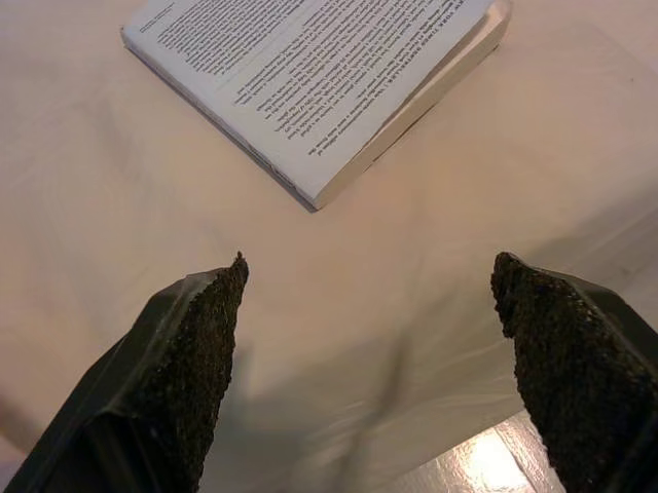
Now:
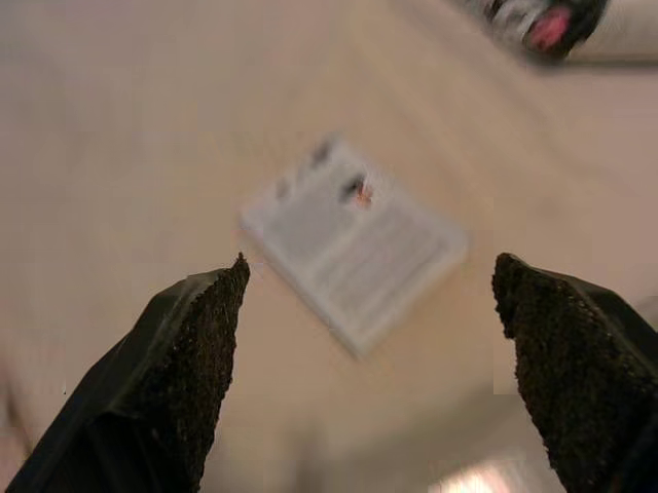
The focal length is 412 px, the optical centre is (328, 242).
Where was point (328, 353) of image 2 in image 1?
[256, 203]
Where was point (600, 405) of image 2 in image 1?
on the gripper
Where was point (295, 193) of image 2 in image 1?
out of view
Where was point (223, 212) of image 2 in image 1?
[104, 27]
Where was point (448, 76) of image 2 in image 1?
out of view
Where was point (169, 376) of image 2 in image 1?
on the gripper
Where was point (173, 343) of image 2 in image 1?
on the gripper
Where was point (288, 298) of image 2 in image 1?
[193, 127]
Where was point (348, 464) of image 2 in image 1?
[290, 394]
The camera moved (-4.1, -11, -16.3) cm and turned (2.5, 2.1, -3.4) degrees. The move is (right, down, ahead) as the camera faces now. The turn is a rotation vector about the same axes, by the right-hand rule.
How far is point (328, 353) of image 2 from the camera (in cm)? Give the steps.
Match in image 1: (256, 203)
Lens distortion: small
With the camera's turn undone = (256, 203) rotated by (-2.5, -2.1, 3.4) degrees = (243, 216)
Shift in y = 216 - 353 = -137 px
Pixels from centre = 216 - 242 = -26 px
Depth = (focal length * move down - pixels from centre * move ahead) / shift = (412 * (-11) - (-26) * (-16.3)) / (-137) = (-4532 - 423.8) / (-137) = -4955.8 / (-137) = 36.2 cm
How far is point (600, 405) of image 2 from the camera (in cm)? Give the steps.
Match in image 1: it moves with the camera, so can't triangulate
Estimated depth ~ 6.6 cm
